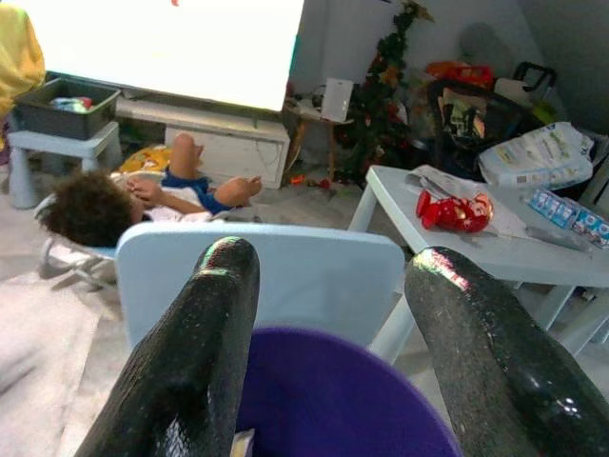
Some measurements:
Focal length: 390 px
- Depth to pixel (371,203), please. I need it in mm. Roughly is fine. Tell me briefly.
- The z-distance from the camera to pixel (371,203) is 1263 millimeters.
- Under 28 millimeters from the camera, pixel (136,353)?
- No
- how far is it pixel (490,299) to pixel (337,399)
I need it in mm. Roughly is fine. Use a full sentence.
- A string stretched from pixel (490,299) to pixel (337,399) would measure 392 millimeters.
- What distance separates pixel (107,379) from the camera? I need it in mm. Roughly is fine. Use a full sentence.
- Seen from the camera, pixel (107,379) lies at a depth of 917 millimeters.
- Is pixel (490,299) in excess of 30 millimeters from the lens?
- Yes
